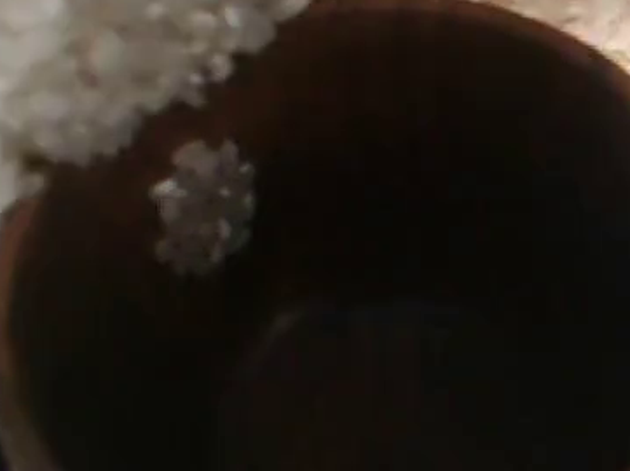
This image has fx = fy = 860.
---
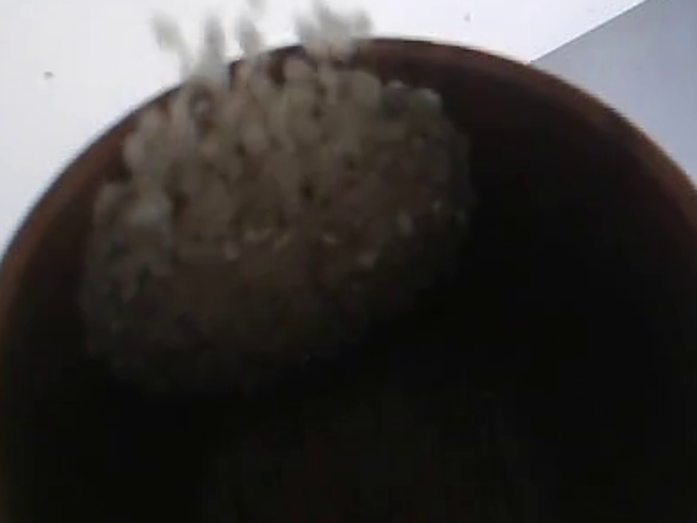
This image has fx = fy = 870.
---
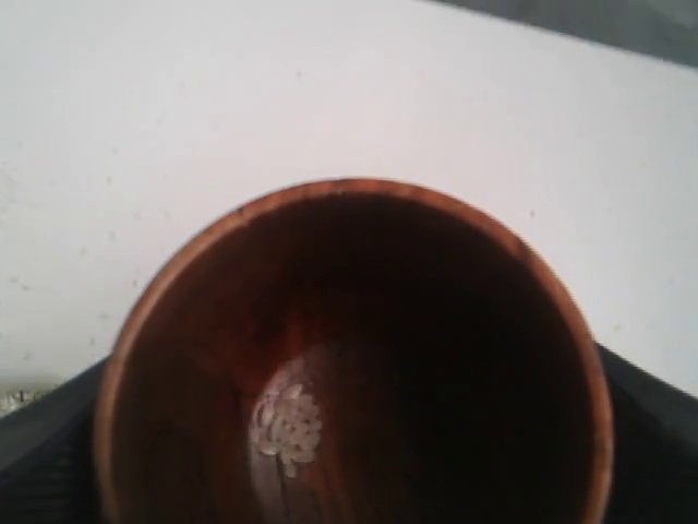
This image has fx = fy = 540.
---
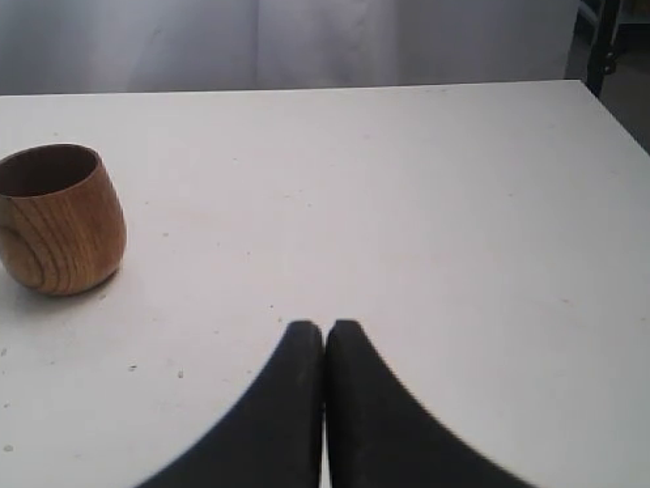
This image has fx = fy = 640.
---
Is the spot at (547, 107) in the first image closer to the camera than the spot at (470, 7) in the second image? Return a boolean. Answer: True
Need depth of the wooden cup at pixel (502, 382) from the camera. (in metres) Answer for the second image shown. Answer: 0.133 m
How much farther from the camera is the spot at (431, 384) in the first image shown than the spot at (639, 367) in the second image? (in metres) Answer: 0.030 m
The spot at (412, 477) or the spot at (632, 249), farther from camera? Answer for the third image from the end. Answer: The spot at (412, 477)
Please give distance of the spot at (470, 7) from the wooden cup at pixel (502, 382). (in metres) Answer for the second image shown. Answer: 0.247 m
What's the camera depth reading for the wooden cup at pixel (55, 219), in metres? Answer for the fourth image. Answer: 0.377 m
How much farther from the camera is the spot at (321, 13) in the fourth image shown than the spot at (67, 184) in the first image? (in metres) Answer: 0.713 m
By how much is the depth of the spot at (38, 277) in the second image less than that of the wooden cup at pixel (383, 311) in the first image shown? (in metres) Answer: 0.044 m
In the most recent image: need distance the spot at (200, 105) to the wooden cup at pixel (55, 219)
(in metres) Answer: 0.312 m
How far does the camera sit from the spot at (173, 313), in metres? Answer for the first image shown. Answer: 0.121 m
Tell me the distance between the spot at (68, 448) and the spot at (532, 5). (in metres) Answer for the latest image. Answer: 0.782 m
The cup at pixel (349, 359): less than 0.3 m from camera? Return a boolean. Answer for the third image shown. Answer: True
